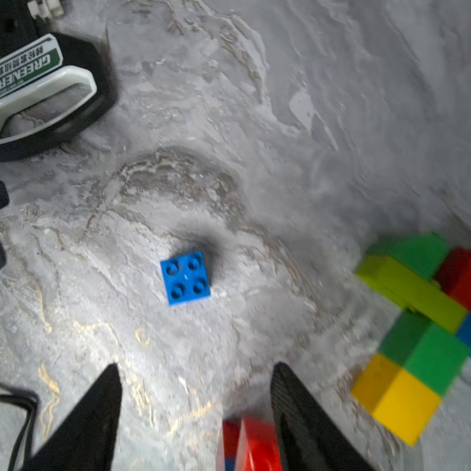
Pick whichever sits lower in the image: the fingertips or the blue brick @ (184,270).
the fingertips
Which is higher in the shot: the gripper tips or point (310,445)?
the gripper tips
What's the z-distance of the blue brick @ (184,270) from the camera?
193mm
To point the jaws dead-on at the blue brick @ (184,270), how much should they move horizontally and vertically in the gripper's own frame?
left: 11mm; down: 22mm
